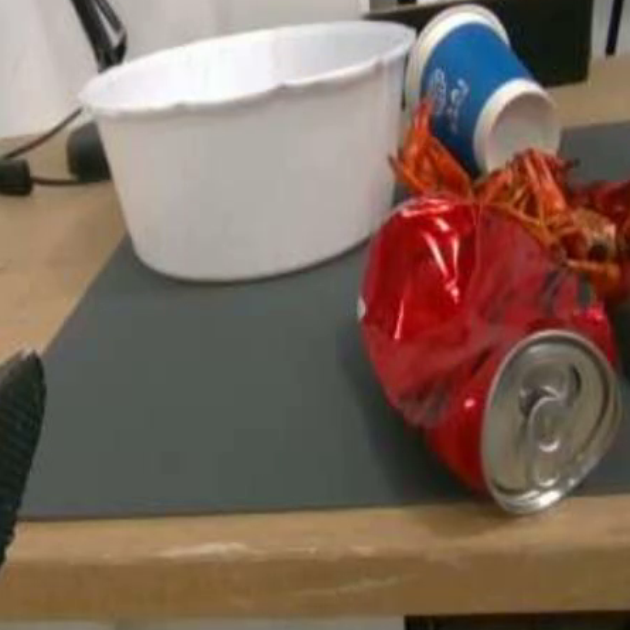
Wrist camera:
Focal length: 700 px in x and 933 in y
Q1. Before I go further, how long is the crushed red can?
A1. Roughly 12.5 centimetres.

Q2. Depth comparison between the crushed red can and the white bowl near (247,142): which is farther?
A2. The white bowl.

